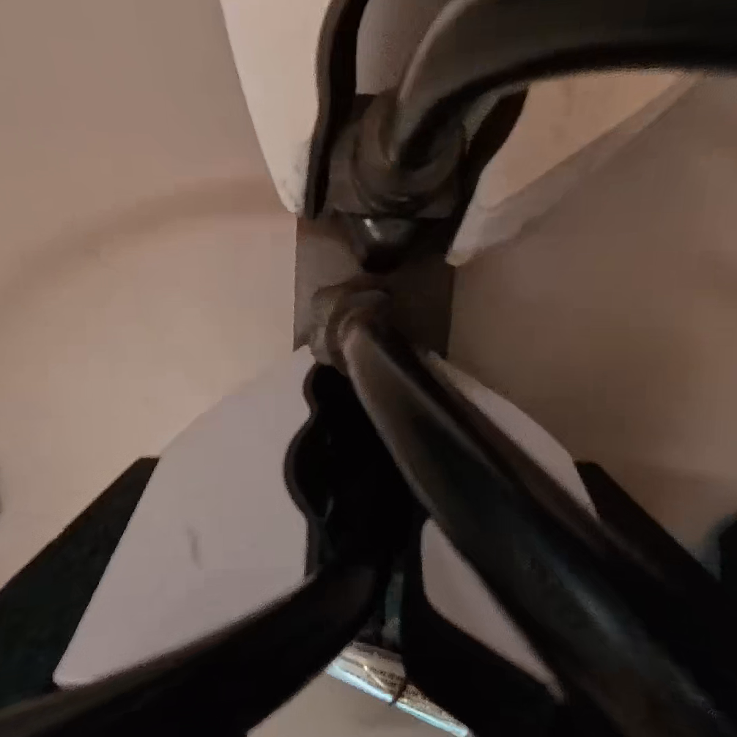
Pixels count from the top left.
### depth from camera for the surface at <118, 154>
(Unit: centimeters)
16.2 cm

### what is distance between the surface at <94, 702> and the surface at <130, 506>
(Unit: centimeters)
3.0 cm

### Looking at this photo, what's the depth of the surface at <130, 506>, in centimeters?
8.4 cm

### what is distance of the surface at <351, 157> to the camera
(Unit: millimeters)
99 mm

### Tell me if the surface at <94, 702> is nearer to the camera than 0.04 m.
no

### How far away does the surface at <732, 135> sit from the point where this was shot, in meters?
0.160 m

